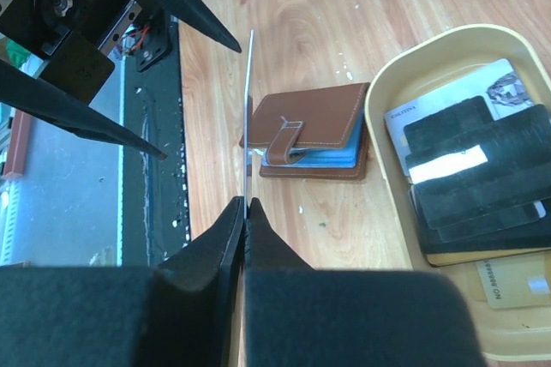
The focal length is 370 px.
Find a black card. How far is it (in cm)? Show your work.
Pixel: (505, 165)
Edge pixels: (479, 128), (509, 207)
Size in pixels = √((509 − 479)² + (207 − 128)²) = 85 px
Real size ≈ 5.2 cm
Distance = focal length × real size / size in pixels = 370 × 5.2 / 85 = 22.6 cm
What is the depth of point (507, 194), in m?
0.217
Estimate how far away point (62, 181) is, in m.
0.613
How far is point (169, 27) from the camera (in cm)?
53.1
